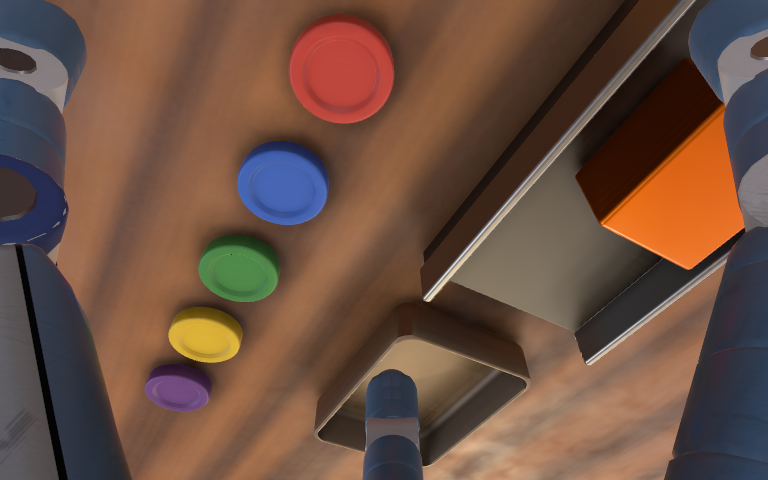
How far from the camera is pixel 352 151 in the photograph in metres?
0.231

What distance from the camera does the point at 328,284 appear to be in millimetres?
284

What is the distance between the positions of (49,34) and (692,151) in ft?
0.603

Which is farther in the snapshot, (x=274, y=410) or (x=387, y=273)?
(x=274, y=410)

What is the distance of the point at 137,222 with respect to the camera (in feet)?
0.841

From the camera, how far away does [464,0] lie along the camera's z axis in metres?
0.191

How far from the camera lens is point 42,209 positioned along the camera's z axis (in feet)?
0.228

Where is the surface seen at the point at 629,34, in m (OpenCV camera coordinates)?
(0.083, -0.069, 0.175)

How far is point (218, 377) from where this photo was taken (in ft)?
1.110

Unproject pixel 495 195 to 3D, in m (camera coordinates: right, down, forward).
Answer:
(0.047, -0.019, 0.216)

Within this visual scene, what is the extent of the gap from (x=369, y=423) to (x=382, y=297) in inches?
5.09

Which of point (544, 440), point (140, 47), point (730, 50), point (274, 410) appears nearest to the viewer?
point (730, 50)

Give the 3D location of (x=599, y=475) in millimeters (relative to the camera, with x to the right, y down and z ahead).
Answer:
(177, 194, 426)

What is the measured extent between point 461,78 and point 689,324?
21.2 centimetres

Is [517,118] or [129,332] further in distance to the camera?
[129,332]

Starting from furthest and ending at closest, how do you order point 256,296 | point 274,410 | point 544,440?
point 544,440 → point 274,410 → point 256,296

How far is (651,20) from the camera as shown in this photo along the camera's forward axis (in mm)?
167

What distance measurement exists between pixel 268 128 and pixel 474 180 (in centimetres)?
9.6

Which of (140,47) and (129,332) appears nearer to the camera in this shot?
(140,47)

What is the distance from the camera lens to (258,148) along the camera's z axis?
22.4cm

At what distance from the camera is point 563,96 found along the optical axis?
0.198 m

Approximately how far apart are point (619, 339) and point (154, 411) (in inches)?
12.06

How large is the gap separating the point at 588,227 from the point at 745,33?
6.20 inches
